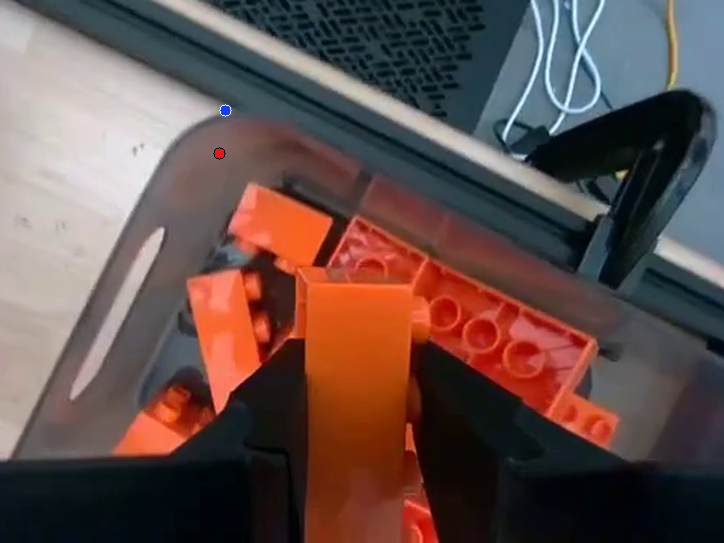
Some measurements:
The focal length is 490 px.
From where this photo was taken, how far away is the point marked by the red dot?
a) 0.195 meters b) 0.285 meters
a) 0.195 meters
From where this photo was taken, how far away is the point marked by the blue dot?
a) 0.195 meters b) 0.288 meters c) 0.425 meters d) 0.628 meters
a) 0.195 meters
